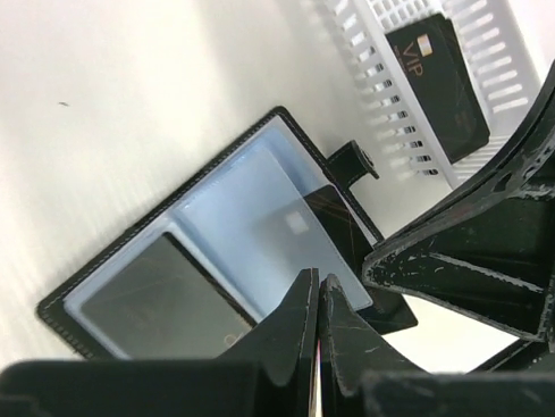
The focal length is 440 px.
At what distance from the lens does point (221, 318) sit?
0.224m

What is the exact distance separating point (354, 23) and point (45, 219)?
0.581 feet

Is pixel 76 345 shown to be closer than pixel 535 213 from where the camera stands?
No

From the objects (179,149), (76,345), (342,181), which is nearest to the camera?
(76,345)

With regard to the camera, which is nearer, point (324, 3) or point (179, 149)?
point (179, 149)

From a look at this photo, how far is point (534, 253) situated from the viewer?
0.164m

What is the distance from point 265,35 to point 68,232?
14.2cm

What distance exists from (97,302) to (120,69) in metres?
0.111

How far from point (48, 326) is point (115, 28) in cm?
14.2

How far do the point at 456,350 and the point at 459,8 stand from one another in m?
0.226

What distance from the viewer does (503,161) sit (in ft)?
0.551

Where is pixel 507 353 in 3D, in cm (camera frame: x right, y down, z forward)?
(16.7, 10.5, 30.3)

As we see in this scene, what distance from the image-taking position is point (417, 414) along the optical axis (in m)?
0.030

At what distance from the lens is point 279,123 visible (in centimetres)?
24.5

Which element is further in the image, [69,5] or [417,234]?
[69,5]

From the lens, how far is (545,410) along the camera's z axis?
0.096ft

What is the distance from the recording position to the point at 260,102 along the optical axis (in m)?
0.244

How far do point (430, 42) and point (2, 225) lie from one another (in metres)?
0.251

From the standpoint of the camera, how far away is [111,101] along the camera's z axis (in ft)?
0.719

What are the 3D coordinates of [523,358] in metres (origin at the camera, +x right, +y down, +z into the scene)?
(0.181, 0.110, 0.306)

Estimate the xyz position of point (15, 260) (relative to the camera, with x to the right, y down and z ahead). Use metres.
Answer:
(-0.115, 0.023, 0.203)

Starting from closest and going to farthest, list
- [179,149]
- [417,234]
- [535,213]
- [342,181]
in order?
[535,213], [417,234], [179,149], [342,181]

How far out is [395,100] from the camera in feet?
0.829
